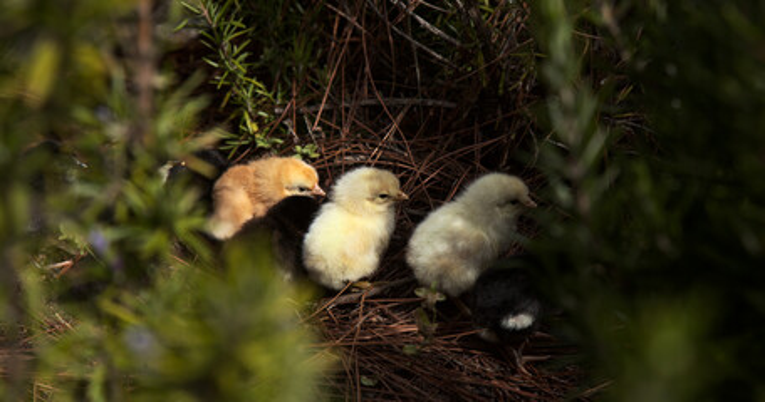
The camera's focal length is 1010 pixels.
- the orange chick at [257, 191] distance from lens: 24.9 inches
